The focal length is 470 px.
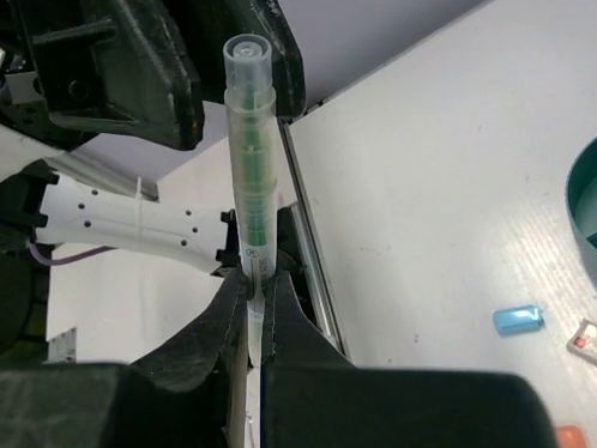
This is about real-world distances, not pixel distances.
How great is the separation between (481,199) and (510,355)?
17.7 centimetres

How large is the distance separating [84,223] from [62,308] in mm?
542

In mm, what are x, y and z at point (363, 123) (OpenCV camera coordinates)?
(94, -145, 686)

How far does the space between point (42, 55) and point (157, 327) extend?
68.2cm

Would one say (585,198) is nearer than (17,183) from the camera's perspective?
No

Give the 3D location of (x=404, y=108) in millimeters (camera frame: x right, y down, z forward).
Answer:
(147, -161, 658)

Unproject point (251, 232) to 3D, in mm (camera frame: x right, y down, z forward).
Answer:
(-13, 2, 125)

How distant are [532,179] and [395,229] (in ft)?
0.54

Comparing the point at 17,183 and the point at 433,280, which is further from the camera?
the point at 433,280

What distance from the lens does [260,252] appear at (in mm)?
130

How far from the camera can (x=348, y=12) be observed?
26.21 inches

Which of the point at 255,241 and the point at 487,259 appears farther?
the point at 487,259

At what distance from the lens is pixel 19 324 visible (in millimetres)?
1655

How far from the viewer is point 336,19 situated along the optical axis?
2.208ft

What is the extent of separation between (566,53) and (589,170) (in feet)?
0.63

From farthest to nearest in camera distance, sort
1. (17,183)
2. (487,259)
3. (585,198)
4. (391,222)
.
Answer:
(391,222)
(487,259)
(585,198)
(17,183)

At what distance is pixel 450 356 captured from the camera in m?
0.51

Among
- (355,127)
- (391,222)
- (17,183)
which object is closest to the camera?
(17,183)

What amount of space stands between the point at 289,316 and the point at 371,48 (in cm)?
69.9

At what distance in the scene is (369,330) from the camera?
22.44 inches

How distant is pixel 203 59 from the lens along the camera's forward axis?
142 millimetres

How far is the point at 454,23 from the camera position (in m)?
0.67

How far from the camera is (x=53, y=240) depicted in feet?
1.51
